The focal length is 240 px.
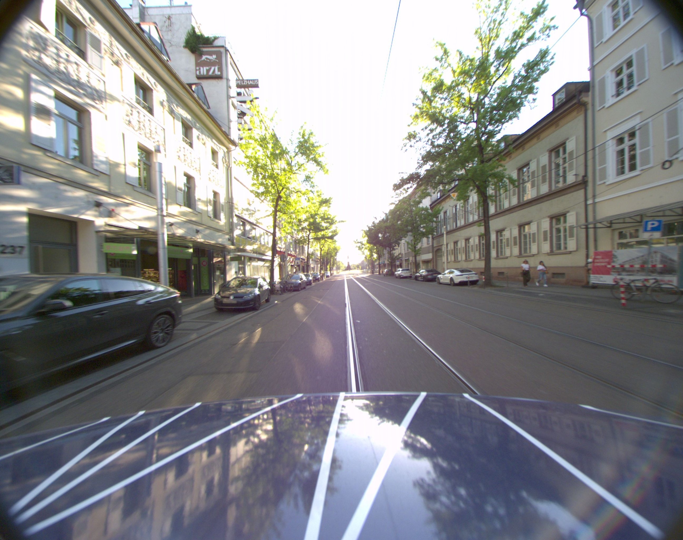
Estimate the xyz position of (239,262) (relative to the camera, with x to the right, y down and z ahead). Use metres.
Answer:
(-7.85, -0.80, 18.22)

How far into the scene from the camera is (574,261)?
1464 cm

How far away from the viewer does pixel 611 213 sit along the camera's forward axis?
12523 mm

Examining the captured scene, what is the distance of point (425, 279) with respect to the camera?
2730cm

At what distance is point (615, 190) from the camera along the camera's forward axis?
486 inches

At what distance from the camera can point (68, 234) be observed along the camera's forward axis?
847 centimetres

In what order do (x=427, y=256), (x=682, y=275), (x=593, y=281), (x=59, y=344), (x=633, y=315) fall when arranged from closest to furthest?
1. (x=59, y=344)
2. (x=633, y=315)
3. (x=682, y=275)
4. (x=593, y=281)
5. (x=427, y=256)

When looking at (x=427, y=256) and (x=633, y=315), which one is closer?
(x=633, y=315)

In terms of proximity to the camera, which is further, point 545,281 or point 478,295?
point 545,281

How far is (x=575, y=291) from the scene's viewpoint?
13198mm

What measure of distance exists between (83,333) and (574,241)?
69.8 feet

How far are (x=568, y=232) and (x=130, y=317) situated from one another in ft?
69.4

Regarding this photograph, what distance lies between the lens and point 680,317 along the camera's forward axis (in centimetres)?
703

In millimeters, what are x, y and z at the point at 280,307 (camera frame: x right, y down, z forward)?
(-3107, 1700, 11877)

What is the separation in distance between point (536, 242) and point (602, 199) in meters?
4.79

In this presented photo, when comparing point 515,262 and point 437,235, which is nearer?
point 515,262

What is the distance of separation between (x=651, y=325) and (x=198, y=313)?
48.8ft

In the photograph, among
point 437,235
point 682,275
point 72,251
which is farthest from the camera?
point 437,235

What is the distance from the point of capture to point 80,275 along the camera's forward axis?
8.51 meters

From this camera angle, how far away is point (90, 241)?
848cm

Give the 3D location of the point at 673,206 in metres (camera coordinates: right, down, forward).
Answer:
(14.03, -2.83, 10.18)

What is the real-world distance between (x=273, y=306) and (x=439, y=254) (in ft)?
101

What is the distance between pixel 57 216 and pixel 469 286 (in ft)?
69.0
